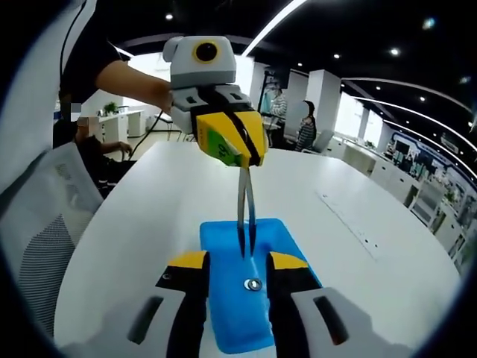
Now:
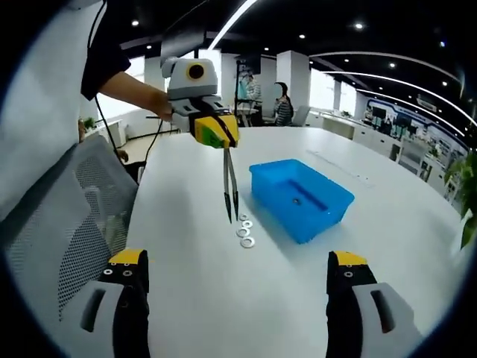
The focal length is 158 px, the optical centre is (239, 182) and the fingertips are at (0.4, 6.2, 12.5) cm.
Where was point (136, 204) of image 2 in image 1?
[92, 223]
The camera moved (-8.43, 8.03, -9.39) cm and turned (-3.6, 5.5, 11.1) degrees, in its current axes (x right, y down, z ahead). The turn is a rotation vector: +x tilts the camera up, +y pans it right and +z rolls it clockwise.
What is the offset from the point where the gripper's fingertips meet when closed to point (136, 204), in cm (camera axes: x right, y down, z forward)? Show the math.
In image 1: (92, 223)
Lens distortion: too large to triangulate
Estimated depth ~ 26.2 cm
Right of the camera ~ -20.6 cm
Down from the camera ~ 4.4 cm
From the fingertips = (right, down, depth) - fingertips = (-20.6, 4.4, 26.2) - (0.4, 6.2, 12.5) = (-21.0, -1.8, 13.7) cm
Is that point where the fingertips would close? no
